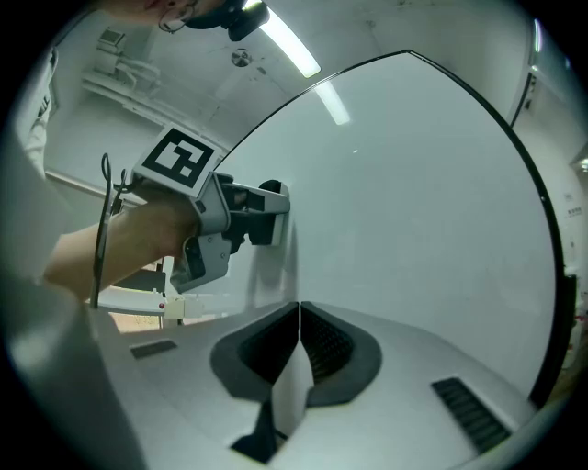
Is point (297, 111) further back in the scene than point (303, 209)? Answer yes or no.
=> yes
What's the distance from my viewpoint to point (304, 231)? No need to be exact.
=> Measured from the camera, point (304, 231) is 20 cm away.
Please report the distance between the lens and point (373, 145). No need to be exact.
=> Point (373, 145) is at a depth of 16 cm.
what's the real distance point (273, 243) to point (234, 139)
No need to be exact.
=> The vector from point (273, 243) to point (234, 139) has a length of 290 cm.
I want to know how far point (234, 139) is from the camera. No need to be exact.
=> The depth at point (234, 139) is 221 cm.
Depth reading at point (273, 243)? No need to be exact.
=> The camera sees point (273, 243) at a depth of 21 cm.
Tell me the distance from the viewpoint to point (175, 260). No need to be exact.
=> Point (175, 260) sits 15 cm from the camera.
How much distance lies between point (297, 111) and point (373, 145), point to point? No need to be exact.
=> Measured point to point, point (297, 111) and point (373, 145) are 27 cm apart.
